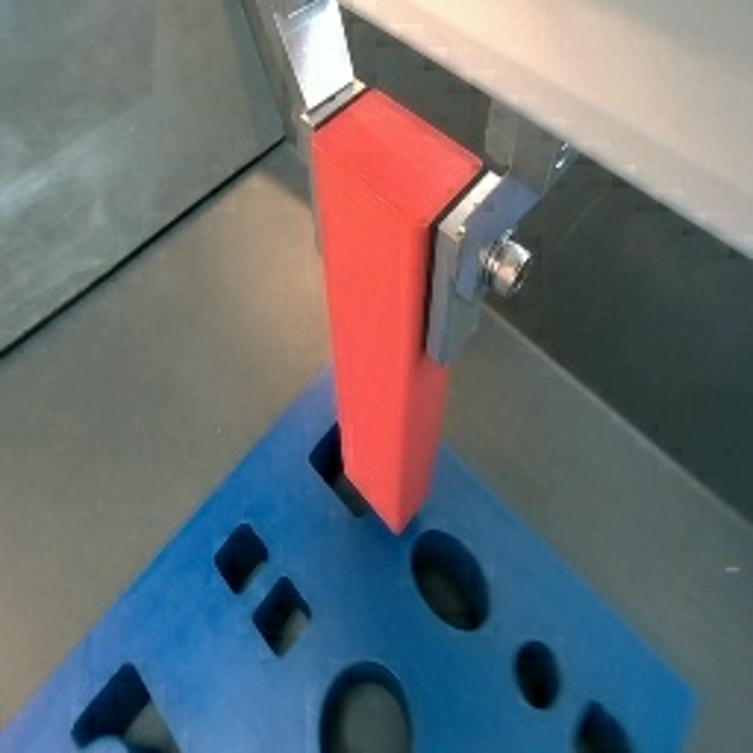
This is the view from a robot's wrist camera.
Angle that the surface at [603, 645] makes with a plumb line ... 89°
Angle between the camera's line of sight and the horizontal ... 55°
